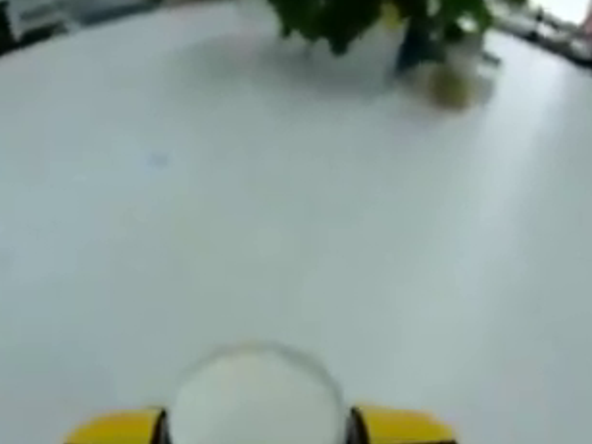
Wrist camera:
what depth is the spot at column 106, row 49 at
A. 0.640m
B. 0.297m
A

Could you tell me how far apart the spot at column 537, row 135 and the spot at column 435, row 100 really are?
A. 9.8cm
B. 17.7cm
B

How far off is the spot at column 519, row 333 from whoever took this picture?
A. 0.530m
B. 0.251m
B

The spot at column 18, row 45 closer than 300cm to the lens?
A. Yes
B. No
A

